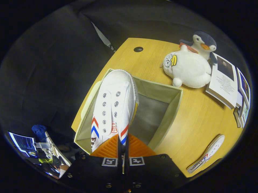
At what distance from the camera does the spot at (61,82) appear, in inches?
23.5
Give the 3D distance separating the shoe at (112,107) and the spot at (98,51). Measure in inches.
34.5
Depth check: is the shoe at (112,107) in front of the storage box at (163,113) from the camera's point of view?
Yes.
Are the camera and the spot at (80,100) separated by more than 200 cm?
No.
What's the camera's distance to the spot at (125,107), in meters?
0.121
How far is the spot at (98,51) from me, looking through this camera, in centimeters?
75.6
